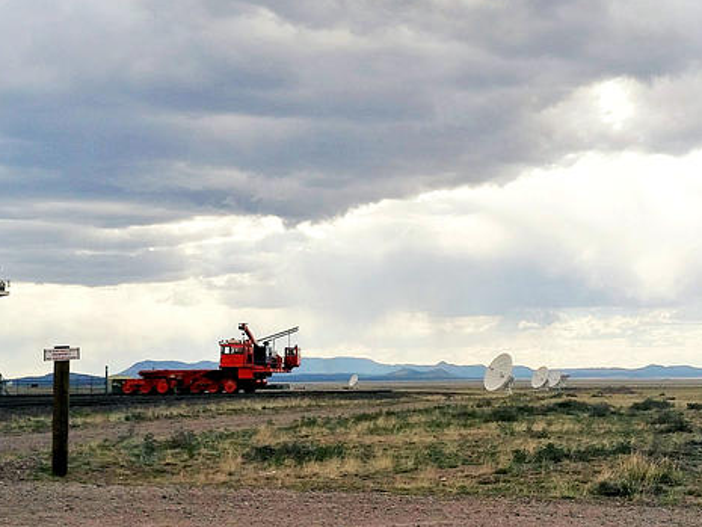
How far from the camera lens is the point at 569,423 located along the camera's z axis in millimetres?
36727

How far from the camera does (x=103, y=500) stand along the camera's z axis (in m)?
17.9

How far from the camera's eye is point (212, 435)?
33488 millimetres

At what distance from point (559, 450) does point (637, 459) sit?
3.33 meters

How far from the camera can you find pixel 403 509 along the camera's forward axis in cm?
1686

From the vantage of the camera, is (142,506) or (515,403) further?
(515,403)

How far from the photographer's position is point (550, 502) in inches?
698

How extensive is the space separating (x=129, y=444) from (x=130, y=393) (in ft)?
158

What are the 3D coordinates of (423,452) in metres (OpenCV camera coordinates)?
(1.69, 4.38, 26.82)

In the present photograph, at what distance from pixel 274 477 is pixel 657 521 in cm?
817

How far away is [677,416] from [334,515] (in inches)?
1024

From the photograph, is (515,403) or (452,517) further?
(515,403)

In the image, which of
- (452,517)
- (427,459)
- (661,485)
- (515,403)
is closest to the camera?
(452,517)

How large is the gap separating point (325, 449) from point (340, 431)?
312 inches

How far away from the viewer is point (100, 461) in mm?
25128

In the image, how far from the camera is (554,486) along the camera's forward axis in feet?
64.7

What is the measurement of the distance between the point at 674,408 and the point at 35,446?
29.5m

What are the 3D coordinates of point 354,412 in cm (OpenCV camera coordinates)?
(14, 621, 4809)

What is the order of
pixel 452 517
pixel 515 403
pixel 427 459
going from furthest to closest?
pixel 515 403
pixel 427 459
pixel 452 517

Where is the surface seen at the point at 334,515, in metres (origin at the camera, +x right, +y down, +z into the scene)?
(-0.23, 3.53, 16.26)

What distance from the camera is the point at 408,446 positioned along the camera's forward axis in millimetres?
28810

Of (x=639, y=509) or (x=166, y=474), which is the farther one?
(x=166, y=474)

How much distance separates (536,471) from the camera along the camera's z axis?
864 inches
